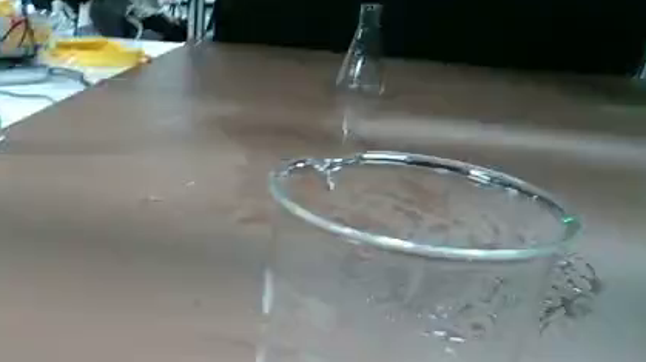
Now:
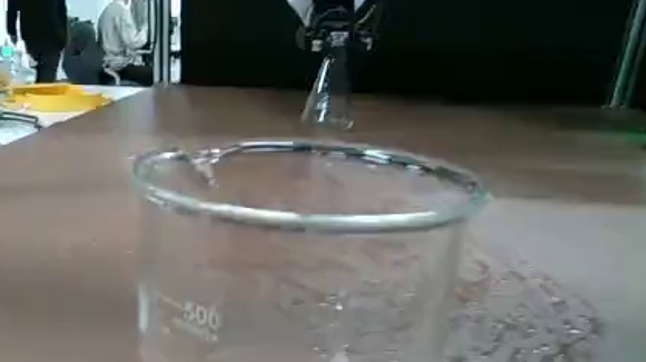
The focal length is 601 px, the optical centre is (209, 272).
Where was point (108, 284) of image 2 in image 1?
[179, 235]
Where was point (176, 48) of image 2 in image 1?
[210, 1]
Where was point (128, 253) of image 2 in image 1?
[192, 209]
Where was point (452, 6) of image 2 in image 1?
out of view
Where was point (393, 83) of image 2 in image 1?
[425, 46]
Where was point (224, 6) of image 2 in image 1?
out of view
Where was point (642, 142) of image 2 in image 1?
out of view
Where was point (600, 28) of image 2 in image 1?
out of view
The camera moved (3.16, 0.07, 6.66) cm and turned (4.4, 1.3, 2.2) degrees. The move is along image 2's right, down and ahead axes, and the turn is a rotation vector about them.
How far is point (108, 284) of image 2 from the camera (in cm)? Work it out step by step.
Match in image 1: (179, 235)
Lens distortion: small
Without the rotation = (179, 235) rotated by (-4.4, -1.3, -2.2) degrees = (165, 283)
Parallax in x = 165 − 108 = 57 px
Pixels from centre = 165 − 209 = -44 px
Depth = (focal length × move right − pixels from centre × move ahead) ÷ parallax = (601 × 3.16 − (-44) × 6.66) ÷ 57 = (1899.16 − (-293.04)) ÷ 57 = 2192.2 ÷ 57 = 38.5 cm
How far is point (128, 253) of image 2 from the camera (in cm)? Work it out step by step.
Match in image 1: (192, 209)
Lens distortion: small
Without the rotation = (192, 209) rotated by (-4.4, -1.3, -2.2) degrees = (177, 256)
Parallax in x = 177 − 128 = 49 px
Pixels from centre = 177 − 209 = -32 px
Depth = (focal length × move right − pixels from centre × move ahead) ÷ parallax = (601 × 3.16 − (-32) × 6.66) ÷ 49 = (1899.16 − (-213.12)) ÷ 49 = 2112.28 ÷ 49 = 43.1 cm
